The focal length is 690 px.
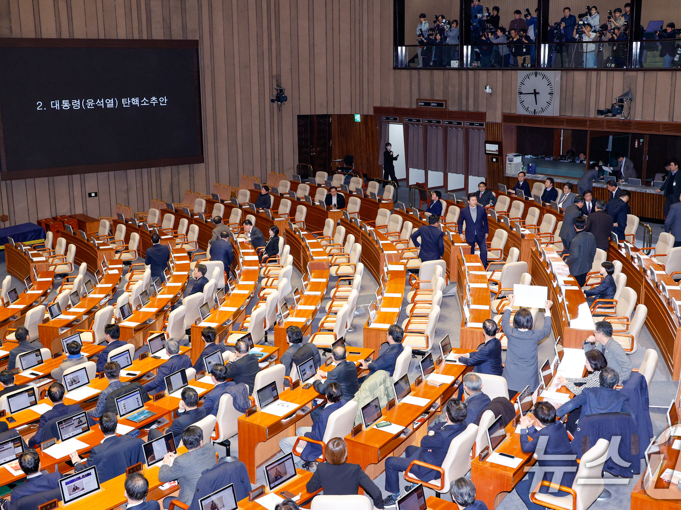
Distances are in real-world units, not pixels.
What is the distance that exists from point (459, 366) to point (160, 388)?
3453 mm

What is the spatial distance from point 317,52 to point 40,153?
29.9 ft

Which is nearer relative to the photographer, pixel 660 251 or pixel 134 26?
pixel 660 251

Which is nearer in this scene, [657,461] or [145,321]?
[657,461]

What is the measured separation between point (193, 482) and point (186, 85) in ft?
52.9

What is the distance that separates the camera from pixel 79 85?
1812cm

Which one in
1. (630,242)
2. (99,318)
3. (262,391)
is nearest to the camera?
(262,391)

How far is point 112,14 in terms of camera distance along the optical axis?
1879 cm

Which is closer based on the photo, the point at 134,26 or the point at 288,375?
the point at 288,375

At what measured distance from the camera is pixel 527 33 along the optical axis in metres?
18.3

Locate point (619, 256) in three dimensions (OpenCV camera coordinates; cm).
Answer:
(444, 2, 1090)

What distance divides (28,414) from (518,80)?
14851 mm

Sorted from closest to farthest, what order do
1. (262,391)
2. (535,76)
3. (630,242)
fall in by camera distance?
(262,391) → (630,242) → (535,76)

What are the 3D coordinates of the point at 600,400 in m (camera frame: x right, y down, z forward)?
(2.22, 1.24, 5.84)

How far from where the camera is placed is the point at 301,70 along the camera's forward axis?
72.9 ft

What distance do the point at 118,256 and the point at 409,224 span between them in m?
6.51

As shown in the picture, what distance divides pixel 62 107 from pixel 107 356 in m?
11.2

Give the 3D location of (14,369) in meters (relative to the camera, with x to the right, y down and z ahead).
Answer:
(-4.32, 1.52, 9.24)

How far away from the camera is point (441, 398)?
722cm

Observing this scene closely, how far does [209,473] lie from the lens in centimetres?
539

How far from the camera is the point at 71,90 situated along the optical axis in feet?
59.0

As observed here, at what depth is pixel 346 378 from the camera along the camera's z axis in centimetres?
731

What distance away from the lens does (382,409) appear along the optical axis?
6839 millimetres
